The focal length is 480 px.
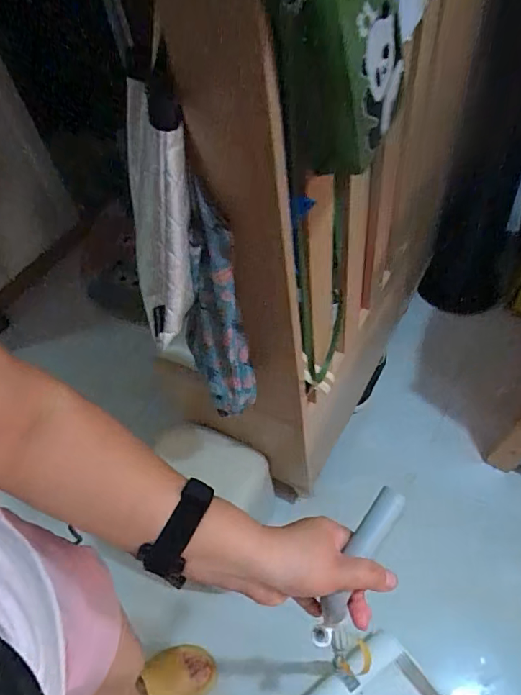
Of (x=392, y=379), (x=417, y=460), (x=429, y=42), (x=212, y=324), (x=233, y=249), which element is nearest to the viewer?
(x=233, y=249)

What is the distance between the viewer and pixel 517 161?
150.4cm

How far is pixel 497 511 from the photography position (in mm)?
1220

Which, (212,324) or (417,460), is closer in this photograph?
(212,324)

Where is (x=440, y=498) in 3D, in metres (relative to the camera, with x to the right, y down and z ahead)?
(0.488, 0.408, 1.292)

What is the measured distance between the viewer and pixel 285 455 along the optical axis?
103.9cm

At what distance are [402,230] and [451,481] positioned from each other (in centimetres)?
68.0

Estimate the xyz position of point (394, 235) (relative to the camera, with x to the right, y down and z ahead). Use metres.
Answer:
(0.304, -0.253, 1.080)

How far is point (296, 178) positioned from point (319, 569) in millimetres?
389

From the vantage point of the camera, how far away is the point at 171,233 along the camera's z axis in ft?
1.635

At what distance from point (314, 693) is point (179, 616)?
1.143 ft

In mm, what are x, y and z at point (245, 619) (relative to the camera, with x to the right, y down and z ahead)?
(-36, 624, 1095)

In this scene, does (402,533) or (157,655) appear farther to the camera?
(402,533)

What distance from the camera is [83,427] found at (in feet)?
1.100

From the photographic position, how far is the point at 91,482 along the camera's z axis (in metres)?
0.327

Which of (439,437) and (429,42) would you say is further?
(439,437)

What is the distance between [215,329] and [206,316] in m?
0.023

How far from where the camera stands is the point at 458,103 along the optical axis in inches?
49.70

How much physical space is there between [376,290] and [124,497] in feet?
2.812

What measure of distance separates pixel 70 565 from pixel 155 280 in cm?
32.9

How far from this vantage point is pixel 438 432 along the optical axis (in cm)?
135.2

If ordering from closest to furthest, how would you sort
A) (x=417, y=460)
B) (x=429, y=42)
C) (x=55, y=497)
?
1. (x=55, y=497)
2. (x=429, y=42)
3. (x=417, y=460)

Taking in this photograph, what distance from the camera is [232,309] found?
0.612 meters
